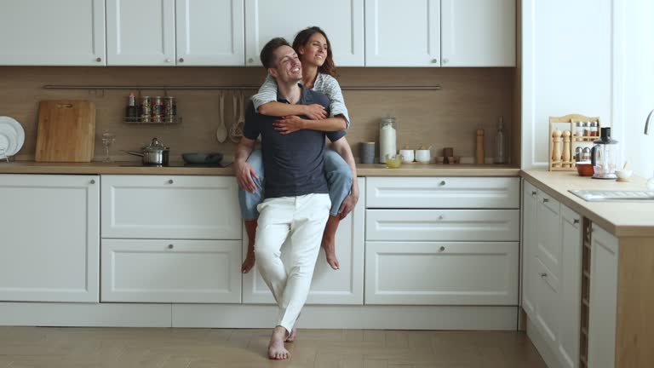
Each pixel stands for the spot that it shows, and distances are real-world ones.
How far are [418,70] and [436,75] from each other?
0.35ft

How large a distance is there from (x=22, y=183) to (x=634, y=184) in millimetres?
2981

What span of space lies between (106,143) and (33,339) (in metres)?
1.23

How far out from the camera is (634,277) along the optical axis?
2.43 metres

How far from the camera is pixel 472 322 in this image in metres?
4.30

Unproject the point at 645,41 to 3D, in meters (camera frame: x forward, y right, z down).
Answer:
(4.16, 1.61, -0.72)

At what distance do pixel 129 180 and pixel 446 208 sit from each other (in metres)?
1.63

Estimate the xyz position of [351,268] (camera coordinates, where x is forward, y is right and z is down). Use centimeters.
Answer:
(424, 12, 44)

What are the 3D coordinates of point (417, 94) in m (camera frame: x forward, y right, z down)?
(4.78, 0.53, -0.52)

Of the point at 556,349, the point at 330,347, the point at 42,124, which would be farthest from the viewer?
the point at 42,124

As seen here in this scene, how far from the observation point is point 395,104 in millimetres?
4781

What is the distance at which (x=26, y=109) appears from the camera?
4879 millimetres

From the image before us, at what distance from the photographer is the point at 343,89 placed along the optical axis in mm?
4781

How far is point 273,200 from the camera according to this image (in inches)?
158

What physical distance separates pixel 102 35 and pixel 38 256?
48.4 inches

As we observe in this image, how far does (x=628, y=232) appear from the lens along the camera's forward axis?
2.41 m

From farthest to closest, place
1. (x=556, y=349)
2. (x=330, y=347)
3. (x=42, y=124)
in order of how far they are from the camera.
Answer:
1. (x=42, y=124)
2. (x=330, y=347)
3. (x=556, y=349)

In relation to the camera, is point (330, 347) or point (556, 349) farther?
point (330, 347)

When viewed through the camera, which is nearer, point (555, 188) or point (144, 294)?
point (555, 188)

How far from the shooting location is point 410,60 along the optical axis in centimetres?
440

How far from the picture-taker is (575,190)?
3.31 metres

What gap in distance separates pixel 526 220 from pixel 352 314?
1.02 m

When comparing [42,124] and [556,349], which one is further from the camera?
[42,124]
